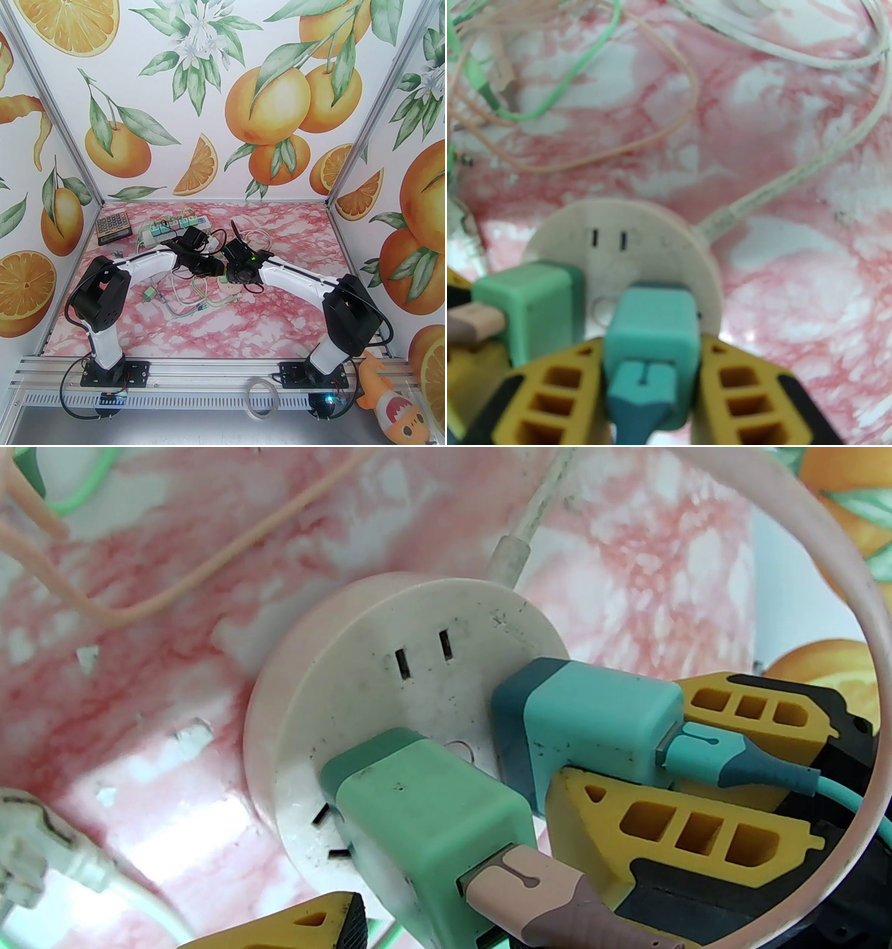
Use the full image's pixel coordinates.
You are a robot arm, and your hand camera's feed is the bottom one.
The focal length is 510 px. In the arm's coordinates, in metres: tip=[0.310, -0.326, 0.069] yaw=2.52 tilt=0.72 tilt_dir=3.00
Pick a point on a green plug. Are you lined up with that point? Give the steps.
Green plug: pixel (427, 815)
Where the gripper would land if it went straight down: (407, 895)
Offset right in the image ≈ 0.001 m
Offset up in the image ≈ 0.021 m
Image right, in the arm's axes = (cos(yaw), sin(yaw)) = (cos(2.52), sin(2.52)) = (-0.813, 0.582)
Image up, in the arm's axes = (-sin(yaw), cos(yaw)) = (-0.582, -0.813)
Move = offset right × image right + offset up × image up = 0.001 × (-0.813, 0.582) + 0.021 × (-0.582, -0.813) = (-0.013, -0.016) m
New position = tip + move = (0.310, -0.326) + (-0.013, -0.016) = (0.297, -0.342) m
Length of the move = √((-0.013)² + (-0.016)²) = 0.021 m
Lined up (within 0.02 m)? 0.021 ≥ 0.02, so no
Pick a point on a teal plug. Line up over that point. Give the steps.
Teal plug: pixel (591, 719)
Where the gripper would land if it went straight down: (407, 895)
Offset right in the image ≈ 0.044 m
Offset up in the image ≈ 0.031 m
Image right, in the arm's axes = (cos(yaw), sin(yaw)) = (cos(2.52), sin(2.52)) = (-0.813, 0.582)
Image up, in the arm's axes = (-sin(yaw), cos(yaw)) = (-0.582, -0.813)
Move = offset right × image right + offset up × image up = 0.044 × (-0.813, 0.582) + 0.031 × (-0.582, -0.813) = (-0.054, 0.000) m
New position = tip + move = (0.310, -0.326) + (-0.054, 0.000) = (0.256, -0.326) m
Length of the move = √((-0.054)² + 0.000²) = 0.054 m
Lined up to begin with (within 0.02 m)? 0.054 ≥ 0.02, so no
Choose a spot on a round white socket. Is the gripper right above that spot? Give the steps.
Round white socket: pixel (419, 629)
Where the gripper would land if it went straight down: (407, 895)
Offset right in the image ≈ 0.023 m
Offset up in the image ≈ 0.049 m
Image right, in the arm's axes = (cos(yaw), sin(yaw)) = (cos(2.52), sin(2.52)) = (-0.813, 0.582)
Image up, in the arm's axes = (-sin(yaw), cos(yaw)) = (-0.582, -0.813)
Move = offset right × image right + offset up × image up = 0.023 × (-0.813, 0.582) + 0.049 × (-0.582, -0.813) = (-0.047, -0.026) m
New position = tip + move = (0.310, -0.326) + (-0.047, -0.026) = (0.263, -0.352) m
Length of the move = √((-0.047)² + (-0.026)²) = 0.054 m
Lined up (within 0.02 m)? 0.054 ≥ 0.02, so no
